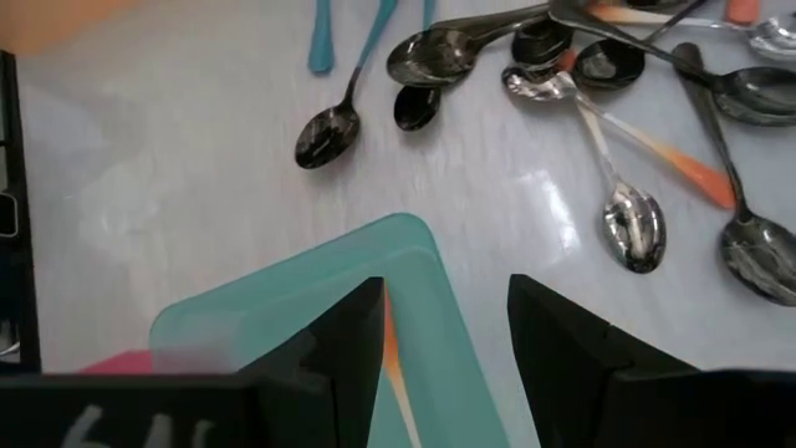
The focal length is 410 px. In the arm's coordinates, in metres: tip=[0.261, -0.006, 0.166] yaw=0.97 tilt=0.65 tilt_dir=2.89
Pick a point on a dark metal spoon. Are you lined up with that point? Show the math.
Dark metal spoon: pixel (753, 91)
Going straight down, the gripper lands at: (483, 315)
Gap right in the image ≈ 0.170 m
Gap up in the image ≈ 0.134 m
Image right, in the arm's axes = (cos(yaw), sin(yaw)) = (cos(0.97), sin(0.97)) = (0.565, 0.825)
Image up, in the arm's axes = (-sin(yaw), cos(yaw)) = (-0.825, 0.565)
Move = gap right × image right + gap up × image up = 0.170 × (0.565, 0.825) + 0.134 × (-0.825, 0.565) = (-0.014, 0.216) m
Goal = tip + move = (0.261, -0.006) + (-0.014, 0.216) = (0.247, 0.210) m
Length of the move = √((-0.014)² + 0.216²) = 0.216 m
Lined up (within 0.02 m)? 0.216 ≥ 0.02, so no
